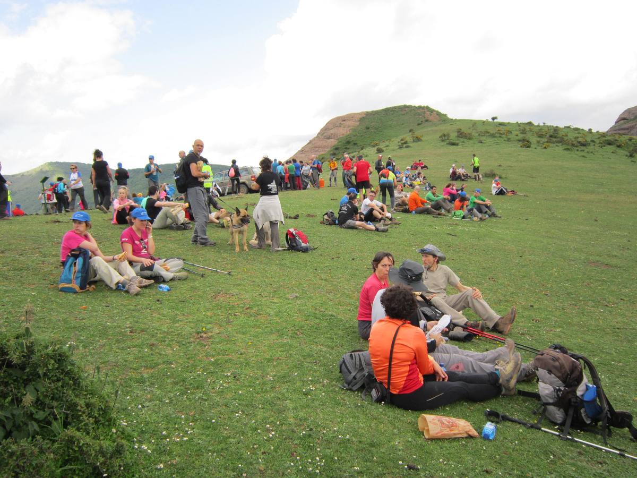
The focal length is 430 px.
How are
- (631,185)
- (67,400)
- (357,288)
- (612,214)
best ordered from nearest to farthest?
(67,400)
(357,288)
(612,214)
(631,185)

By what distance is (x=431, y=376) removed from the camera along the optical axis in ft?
14.5

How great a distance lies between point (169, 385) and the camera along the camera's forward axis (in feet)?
13.0

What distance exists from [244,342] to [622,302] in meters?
7.14

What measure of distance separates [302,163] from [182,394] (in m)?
24.4

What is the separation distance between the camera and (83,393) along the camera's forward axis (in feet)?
8.69

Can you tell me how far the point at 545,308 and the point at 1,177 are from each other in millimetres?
13709

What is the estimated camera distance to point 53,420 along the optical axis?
2393 mm

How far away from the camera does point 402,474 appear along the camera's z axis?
10.2 feet

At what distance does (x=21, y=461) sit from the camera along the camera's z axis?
2.11 meters

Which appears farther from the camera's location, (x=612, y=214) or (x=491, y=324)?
(x=612, y=214)

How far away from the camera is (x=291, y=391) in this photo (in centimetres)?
412

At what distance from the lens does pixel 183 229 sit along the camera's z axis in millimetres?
11664

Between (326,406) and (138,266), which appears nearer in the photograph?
(326,406)

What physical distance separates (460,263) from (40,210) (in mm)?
18005

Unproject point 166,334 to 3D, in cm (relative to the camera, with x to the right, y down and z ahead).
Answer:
(-180, 113, 511)

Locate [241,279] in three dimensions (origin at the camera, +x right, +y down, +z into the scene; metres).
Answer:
(-1.38, 0.72, 7.73)

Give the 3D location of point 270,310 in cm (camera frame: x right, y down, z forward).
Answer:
(-70, 105, 628)

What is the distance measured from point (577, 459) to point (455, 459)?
103 centimetres

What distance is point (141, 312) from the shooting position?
5.78 m

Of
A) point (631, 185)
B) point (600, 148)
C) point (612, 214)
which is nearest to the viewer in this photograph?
point (612, 214)

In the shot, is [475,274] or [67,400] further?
[475,274]

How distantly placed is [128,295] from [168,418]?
3446mm
